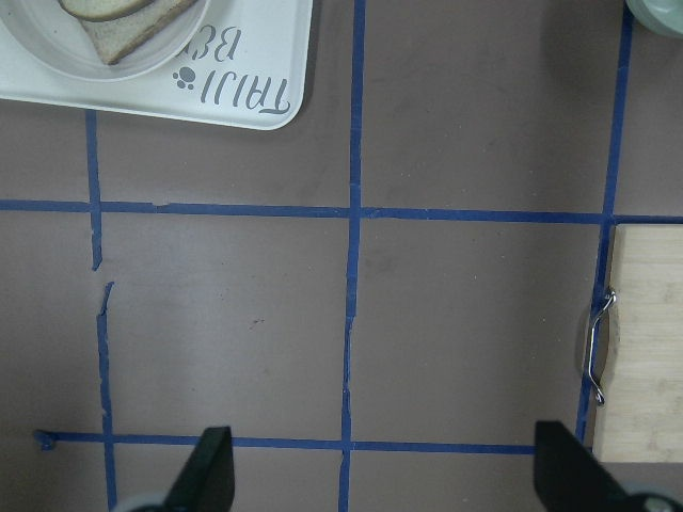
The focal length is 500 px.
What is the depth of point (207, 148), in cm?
45.7
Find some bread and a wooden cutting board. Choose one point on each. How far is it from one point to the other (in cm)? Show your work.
Bread: pixel (114, 37), depth ≈ 43.6 cm
Wooden cutting board: pixel (638, 421), depth ≈ 48.3 cm
Gap in the image plane ≈ 60.5 cm
Depth gap = 48.3 − 43.6 = 4.7 cm
Distance = √(gap in the image plane² + depth gap²) = √(60.5² + 4.7²) = 60.7 cm
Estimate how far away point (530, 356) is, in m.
0.49
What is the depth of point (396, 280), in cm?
47.7
